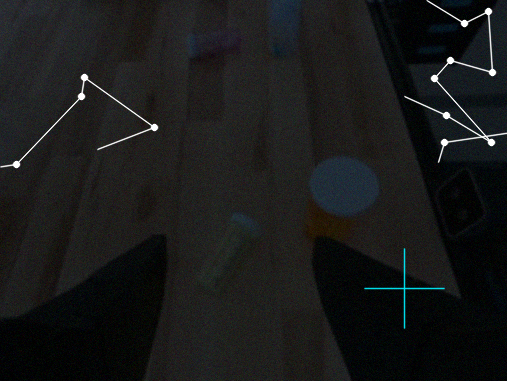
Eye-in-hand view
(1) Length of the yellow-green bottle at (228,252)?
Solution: 2.6 in
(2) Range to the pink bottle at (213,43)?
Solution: 15.9 in
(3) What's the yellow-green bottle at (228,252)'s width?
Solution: 0.9 in
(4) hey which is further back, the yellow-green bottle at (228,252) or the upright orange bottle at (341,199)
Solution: The yellow-green bottle
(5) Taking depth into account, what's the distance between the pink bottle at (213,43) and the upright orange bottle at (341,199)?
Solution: 10.5 in
